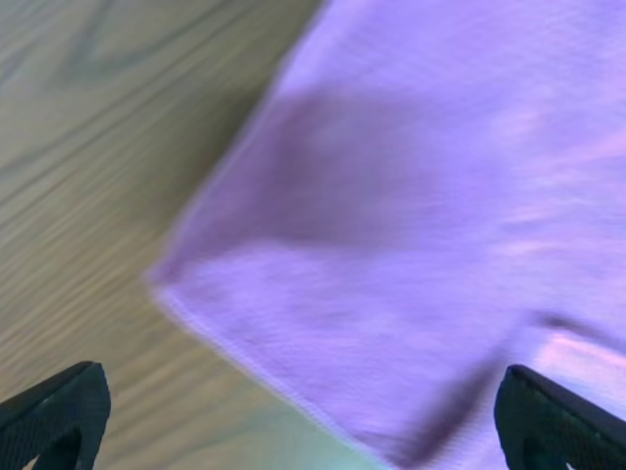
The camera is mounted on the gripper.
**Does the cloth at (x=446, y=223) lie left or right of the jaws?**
right

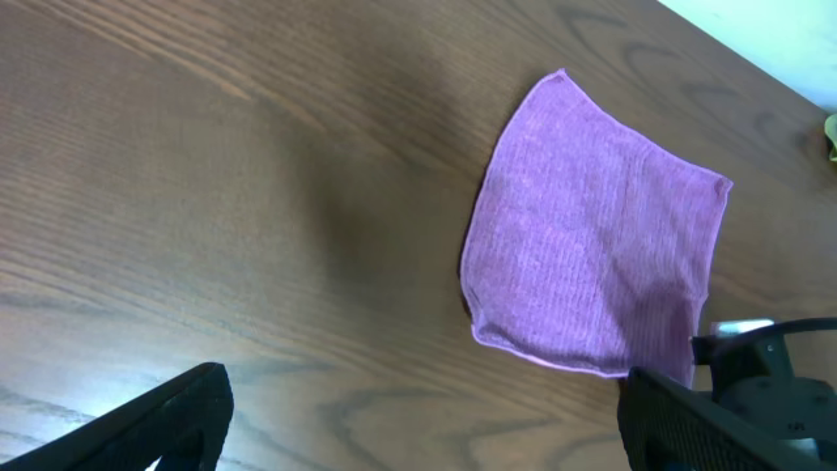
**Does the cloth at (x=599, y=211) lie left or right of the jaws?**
right

